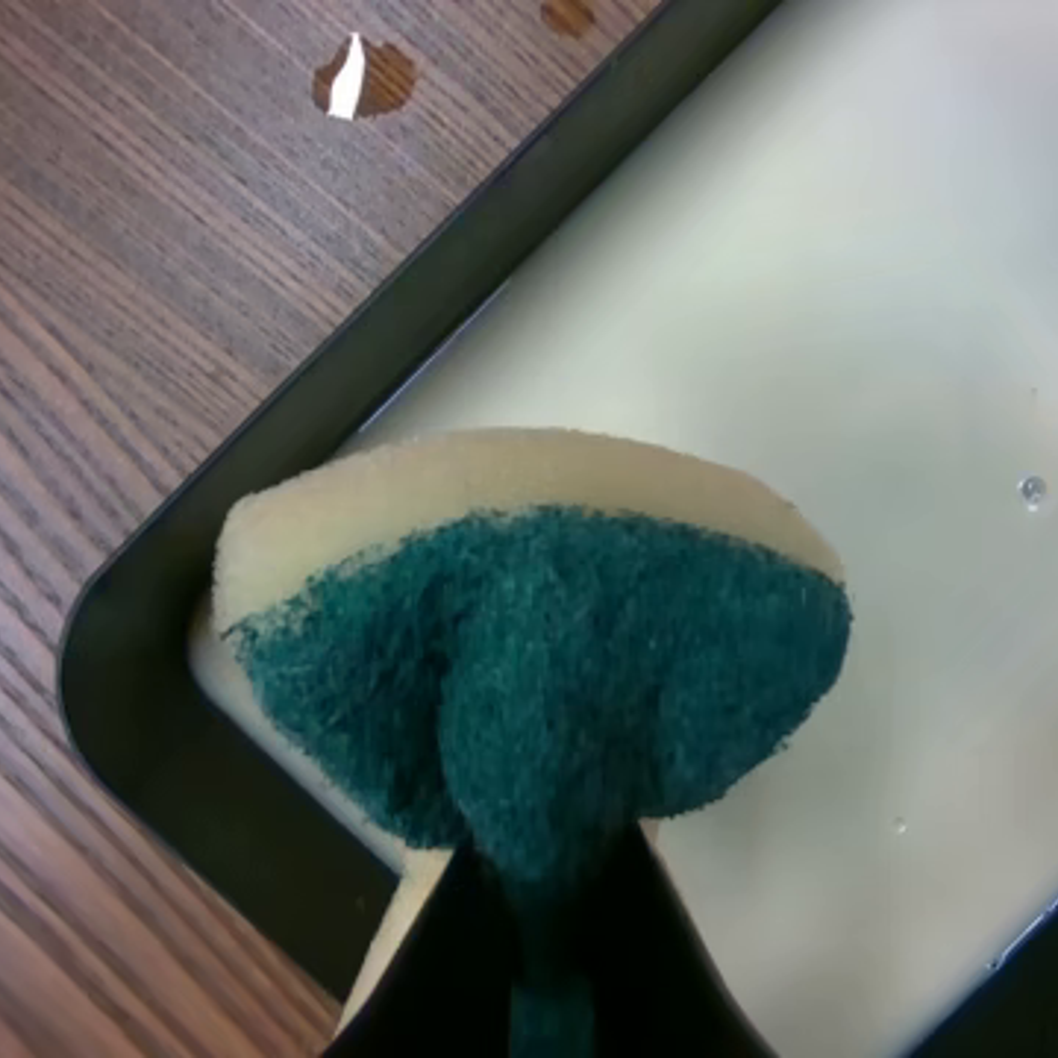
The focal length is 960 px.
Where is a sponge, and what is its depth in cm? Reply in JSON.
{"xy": [536, 612], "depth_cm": 7.9}
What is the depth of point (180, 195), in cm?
18.5
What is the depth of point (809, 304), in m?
0.19
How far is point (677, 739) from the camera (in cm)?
8.5
